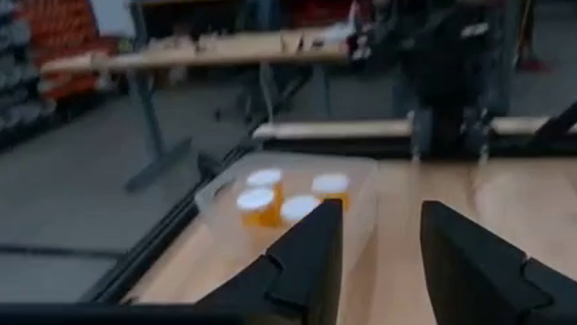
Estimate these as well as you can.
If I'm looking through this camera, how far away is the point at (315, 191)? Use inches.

20.6 inches

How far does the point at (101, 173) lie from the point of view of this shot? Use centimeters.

321.3 centimeters

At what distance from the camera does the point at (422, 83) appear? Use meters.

0.654 meters

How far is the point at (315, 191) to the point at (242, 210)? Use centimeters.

8.6 centimeters

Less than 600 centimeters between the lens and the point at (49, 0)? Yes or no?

yes

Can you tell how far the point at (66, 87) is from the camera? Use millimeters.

4465 millimeters

